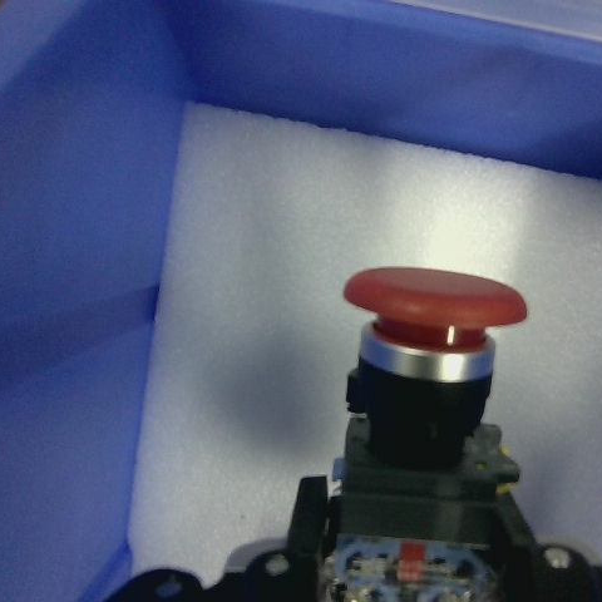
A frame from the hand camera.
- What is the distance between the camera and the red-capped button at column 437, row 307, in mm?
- 122 millimeters.
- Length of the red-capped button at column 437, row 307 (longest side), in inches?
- 1.6 inches.
